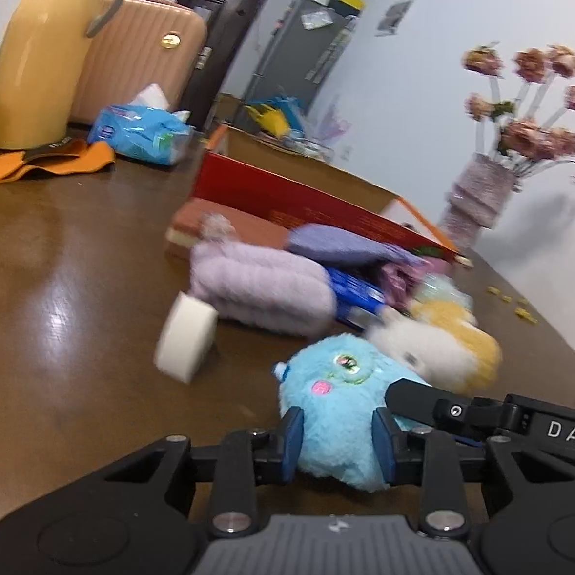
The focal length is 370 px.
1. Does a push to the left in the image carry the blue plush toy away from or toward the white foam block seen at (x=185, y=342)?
Toward.
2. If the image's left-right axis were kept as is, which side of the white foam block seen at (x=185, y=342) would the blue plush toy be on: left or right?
Right.
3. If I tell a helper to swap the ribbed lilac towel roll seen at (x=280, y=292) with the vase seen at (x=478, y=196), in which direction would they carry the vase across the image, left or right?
Left.
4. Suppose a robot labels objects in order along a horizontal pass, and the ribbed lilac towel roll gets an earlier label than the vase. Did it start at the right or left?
Left.
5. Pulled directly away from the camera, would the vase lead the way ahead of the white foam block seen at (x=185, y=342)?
Yes.
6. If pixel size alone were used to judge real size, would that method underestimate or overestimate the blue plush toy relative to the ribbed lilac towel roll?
Overestimate.
